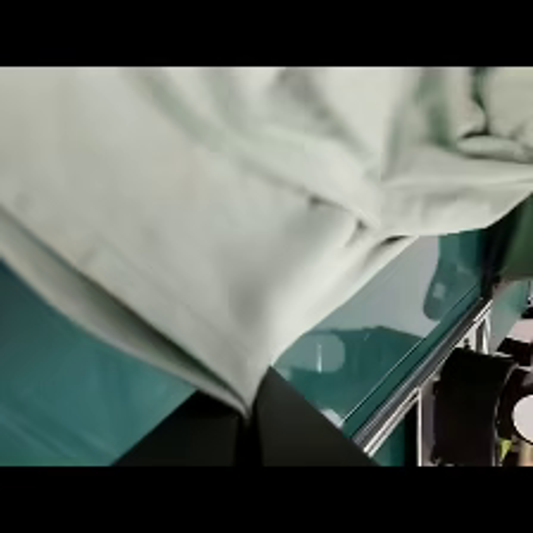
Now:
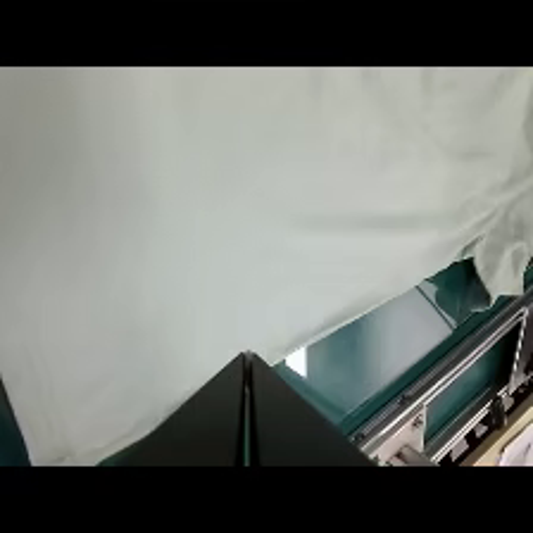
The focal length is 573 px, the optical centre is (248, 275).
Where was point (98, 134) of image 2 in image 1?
out of view
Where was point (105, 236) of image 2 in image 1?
out of view
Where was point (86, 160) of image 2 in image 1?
out of view
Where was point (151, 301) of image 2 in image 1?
out of view
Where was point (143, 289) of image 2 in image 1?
out of view
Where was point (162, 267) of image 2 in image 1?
out of view
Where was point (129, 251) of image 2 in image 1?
out of view
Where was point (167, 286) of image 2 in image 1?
out of view
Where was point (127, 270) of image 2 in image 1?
out of view
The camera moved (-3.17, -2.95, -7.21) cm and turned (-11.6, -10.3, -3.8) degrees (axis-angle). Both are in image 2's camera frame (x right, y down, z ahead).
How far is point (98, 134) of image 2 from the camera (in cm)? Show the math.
Match in image 1: out of view, so can't triangulate
Depth ≈ 26.4 cm
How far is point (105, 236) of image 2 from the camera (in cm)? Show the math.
Match in image 1: out of view, so can't triangulate
Depth ≈ 28.7 cm
